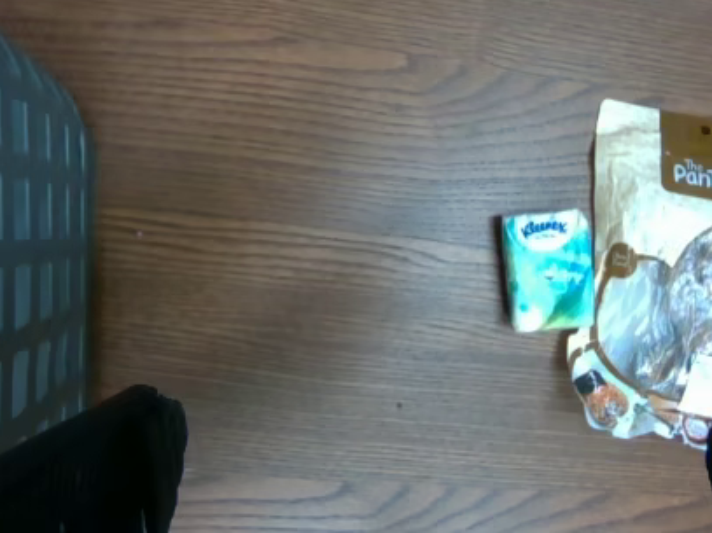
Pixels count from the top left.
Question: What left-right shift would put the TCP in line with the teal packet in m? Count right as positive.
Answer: 0.068

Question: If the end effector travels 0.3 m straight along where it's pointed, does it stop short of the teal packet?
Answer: No.

